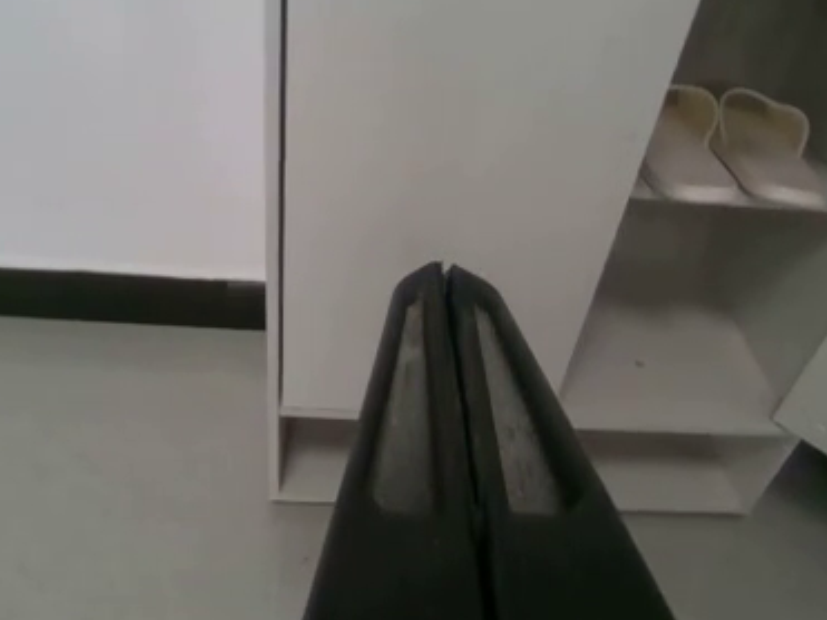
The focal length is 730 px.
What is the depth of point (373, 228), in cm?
45.6
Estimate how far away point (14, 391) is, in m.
0.72
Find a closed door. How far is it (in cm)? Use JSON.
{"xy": [480, 134], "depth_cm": 42.0}
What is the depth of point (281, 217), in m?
0.45
